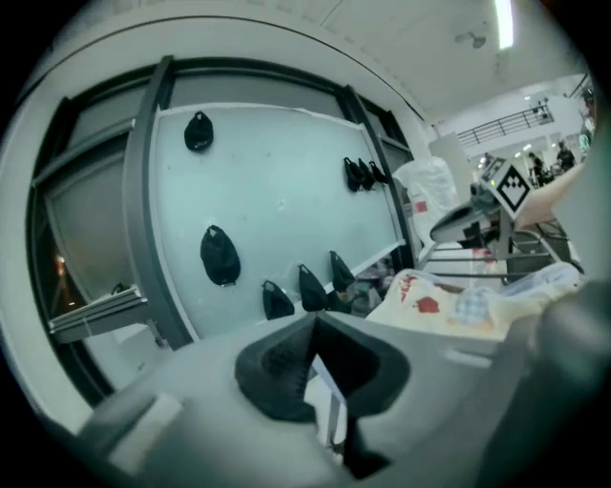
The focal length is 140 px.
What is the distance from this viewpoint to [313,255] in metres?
0.752

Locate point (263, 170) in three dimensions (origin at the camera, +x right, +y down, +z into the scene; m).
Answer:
(-0.241, -0.347, 0.663)

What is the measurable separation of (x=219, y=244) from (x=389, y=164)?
144.8 centimetres

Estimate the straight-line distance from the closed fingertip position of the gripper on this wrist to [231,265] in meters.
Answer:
0.524

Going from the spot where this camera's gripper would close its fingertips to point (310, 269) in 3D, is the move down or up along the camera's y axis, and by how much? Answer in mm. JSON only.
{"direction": "down", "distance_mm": 102}

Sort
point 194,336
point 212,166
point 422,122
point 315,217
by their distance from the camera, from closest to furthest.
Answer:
1. point 194,336
2. point 212,166
3. point 315,217
4. point 422,122

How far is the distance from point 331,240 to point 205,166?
0.745 metres

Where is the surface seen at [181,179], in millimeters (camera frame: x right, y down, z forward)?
(-561, -259, 477)

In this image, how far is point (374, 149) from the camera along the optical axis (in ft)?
3.723

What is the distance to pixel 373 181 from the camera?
105.0 cm

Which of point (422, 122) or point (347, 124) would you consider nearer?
point (347, 124)

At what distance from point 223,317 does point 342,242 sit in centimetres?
72.4

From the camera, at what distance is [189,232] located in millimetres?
487

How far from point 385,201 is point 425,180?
0.584m

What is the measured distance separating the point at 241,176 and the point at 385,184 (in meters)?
1.130

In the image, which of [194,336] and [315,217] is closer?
[194,336]

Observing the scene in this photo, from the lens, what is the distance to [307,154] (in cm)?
80.3

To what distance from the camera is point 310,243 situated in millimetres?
753

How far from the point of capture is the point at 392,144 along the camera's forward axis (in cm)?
127.5

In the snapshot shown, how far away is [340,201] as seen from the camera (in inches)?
34.84

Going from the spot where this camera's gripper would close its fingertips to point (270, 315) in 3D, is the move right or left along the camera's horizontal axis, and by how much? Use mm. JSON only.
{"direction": "left", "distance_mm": 183}

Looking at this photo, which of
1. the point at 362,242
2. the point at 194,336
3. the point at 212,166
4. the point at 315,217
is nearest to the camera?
the point at 194,336

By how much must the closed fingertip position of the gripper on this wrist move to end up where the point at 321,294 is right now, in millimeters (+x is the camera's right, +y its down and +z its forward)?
(39, 207, 549)

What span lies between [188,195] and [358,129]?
4.654ft

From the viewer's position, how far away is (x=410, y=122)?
146.2 centimetres

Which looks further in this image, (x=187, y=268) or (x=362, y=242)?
(x=362, y=242)

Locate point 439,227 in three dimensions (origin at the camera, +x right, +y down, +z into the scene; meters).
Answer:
(0.229, -0.021, 0.209)
